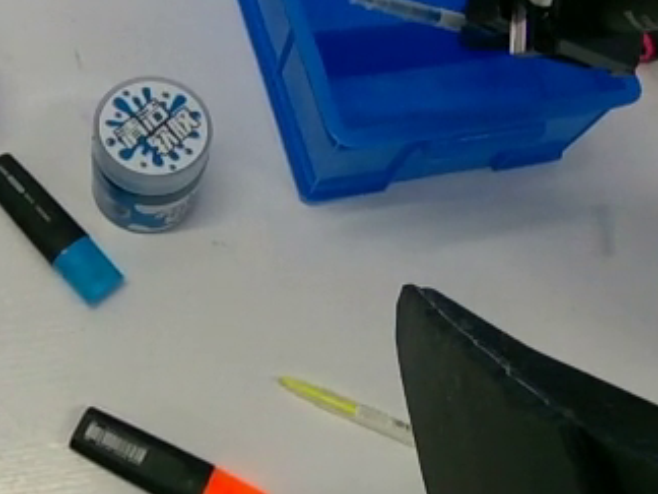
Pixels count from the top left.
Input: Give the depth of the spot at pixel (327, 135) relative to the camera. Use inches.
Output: 16.8 inches
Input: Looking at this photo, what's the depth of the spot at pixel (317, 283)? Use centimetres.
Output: 47.8 centimetres
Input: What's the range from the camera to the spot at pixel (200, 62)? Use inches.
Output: 20.3 inches
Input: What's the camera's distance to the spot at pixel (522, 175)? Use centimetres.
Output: 54.8 centimetres
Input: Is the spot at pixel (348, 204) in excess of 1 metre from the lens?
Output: no
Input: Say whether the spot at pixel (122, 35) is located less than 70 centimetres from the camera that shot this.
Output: yes
